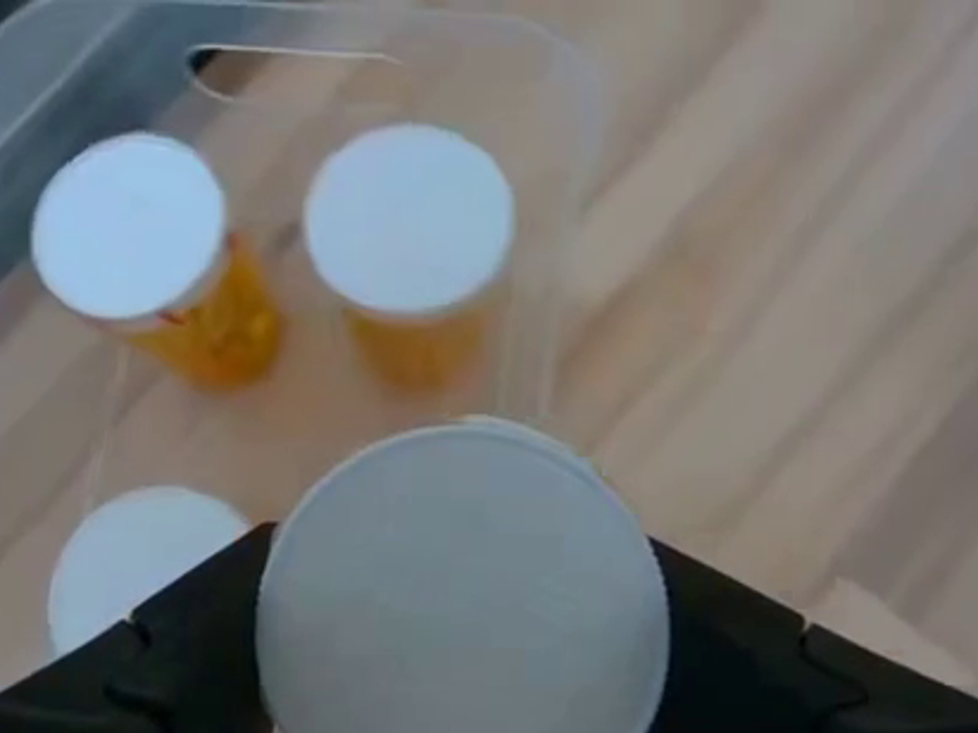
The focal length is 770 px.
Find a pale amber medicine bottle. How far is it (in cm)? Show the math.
Location: (148, 265)
Endpoints: (75, 310), (233, 233)
Span in pixels = √((233 − 75)² + (310 − 233)²) = 176 px
Physical span ≈ 3.8 cm
Depth = focal length × physical span ÷ span in pixels = 770 × 3.8 ÷ 176 = 16.6 cm
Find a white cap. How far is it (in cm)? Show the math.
Location: (408, 205)
Endpoints: (305, 221), (512, 221)
Span in pixels = 512 − 305 = 207 px
Physical span ≈ 4.4 cm
Depth = focal length × physical span ÷ span in pixels = 770 × 4.4 ÷ 207 = 16.4 cm
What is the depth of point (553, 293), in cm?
22.9
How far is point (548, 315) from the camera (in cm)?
22.8
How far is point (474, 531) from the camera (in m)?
0.08
